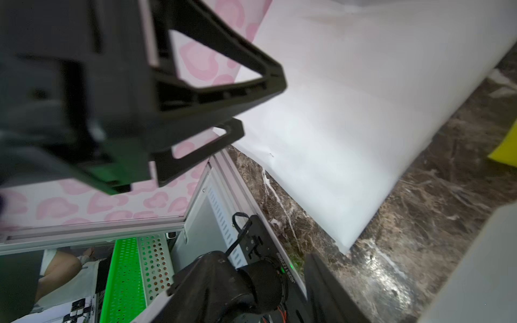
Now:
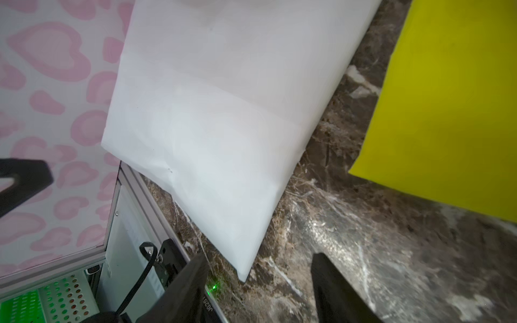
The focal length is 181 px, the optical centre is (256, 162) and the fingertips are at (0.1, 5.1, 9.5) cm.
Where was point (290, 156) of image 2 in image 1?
[415, 147]
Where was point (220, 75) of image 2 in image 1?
[348, 76]
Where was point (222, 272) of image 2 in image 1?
[310, 249]
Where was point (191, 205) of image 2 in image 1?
[294, 185]
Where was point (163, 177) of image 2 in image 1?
[265, 160]
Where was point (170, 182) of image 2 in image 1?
[271, 165]
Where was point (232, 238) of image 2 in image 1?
[338, 216]
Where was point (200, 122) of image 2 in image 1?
[320, 114]
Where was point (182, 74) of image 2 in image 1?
[307, 75]
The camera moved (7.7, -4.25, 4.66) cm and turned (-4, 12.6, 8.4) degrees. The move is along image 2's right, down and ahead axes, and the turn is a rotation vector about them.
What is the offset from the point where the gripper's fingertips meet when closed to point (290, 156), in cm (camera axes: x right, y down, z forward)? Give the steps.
Same point in image 1: (415, 147)
Lens distortion: small
Corrected for the turn = (415, 147) rotated by (4, -12.6, -8.4) degrees = (352, 120)
Disparity in x = 352 − 290 = 62 px
Pixels from centre = 352 − 256 = 96 px
Depth = (focal length × move right − pixels from centre × move ahead) ÷ disparity = (181 × 7.7 − 96 × 4.66) ÷ 62 = (1393.7 − 447.36) ÷ 62 = 946.34 ÷ 62 = 15.3 cm
Right of the camera = (x − centre x) × depth ÷ focal length = (290 − 256) × 15.3 ÷ 181 = 2.9 cm
Down from the camera = (y − centre y) × depth ÷ focal length = (156 − 162) × 15.3 ÷ 181 = -0.5 cm
Offset = (right, down, depth) − fingertips = (2.9, -0.5, 15.3) − (0.1, 5.1, 9.5) = (2.8, -5.6, 5.8) cm
If I closed now, would that point be between the fingertips? no
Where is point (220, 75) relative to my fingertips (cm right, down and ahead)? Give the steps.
Same point in image 1: (348, 76)
Lens distortion: small
Corrected for the turn = (348, 76) rotated by (4, -12.6, -8.4) degrees = (291, 58)
Disparity in x = 291 − 220 = 71 px
Pixels from centre = 291 − 256 = 35 px
Depth = (focal length × move right − pixels from centre × move ahead) ÷ disparity = (181 × 7.7 − 35 × 4.66) ÷ 71 = (1393.7 − 163.1) ÷ 71 = 1230.6 ÷ 71 = 17.3 cm
Right of the camera ≈ -3.4 cm
Down from the camera ≈ -7.7 cm
Offset = (right, down, depth) − fingertips = (-3.4, -7.7, 17.3) − (0.1, 5.1, 9.5) = (-3.5, -12.8, 7.8) cm
If I closed now, would that point be between the fingertips? no
